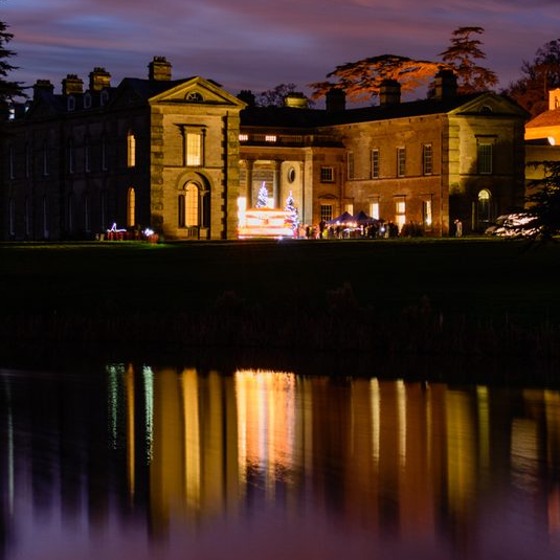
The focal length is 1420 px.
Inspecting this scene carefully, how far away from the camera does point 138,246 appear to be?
66.3 metres

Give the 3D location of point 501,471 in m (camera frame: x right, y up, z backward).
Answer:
(2.23, -1.93, -14.34)

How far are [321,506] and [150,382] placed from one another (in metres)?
10.9

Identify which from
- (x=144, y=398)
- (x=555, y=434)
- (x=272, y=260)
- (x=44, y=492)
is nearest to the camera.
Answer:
(x=44, y=492)

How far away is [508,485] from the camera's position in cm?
1356

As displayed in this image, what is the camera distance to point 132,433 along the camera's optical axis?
17208 mm

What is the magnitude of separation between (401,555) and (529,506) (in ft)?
8.23

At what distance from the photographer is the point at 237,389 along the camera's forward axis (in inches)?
873

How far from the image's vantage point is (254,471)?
1444 cm

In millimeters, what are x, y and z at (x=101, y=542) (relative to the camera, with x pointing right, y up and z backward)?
(-1348, -1979, -10692)

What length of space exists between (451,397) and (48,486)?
8.81 m

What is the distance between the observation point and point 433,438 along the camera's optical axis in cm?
1673

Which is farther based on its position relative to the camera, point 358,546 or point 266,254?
point 266,254

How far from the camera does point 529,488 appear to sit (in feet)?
43.9

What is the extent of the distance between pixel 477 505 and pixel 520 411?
693 centimetres

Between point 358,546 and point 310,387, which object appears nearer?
point 358,546

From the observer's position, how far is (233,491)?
1319cm

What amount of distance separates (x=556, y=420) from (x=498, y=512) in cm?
644

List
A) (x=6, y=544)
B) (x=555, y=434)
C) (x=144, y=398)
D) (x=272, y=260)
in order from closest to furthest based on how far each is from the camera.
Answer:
1. (x=6, y=544)
2. (x=555, y=434)
3. (x=144, y=398)
4. (x=272, y=260)

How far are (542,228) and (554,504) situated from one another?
1735 cm

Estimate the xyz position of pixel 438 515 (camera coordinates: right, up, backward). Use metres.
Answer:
(1.32, -1.97, -11.91)

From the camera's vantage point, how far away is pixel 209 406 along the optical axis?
19942 mm

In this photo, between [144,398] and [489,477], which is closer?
[489,477]
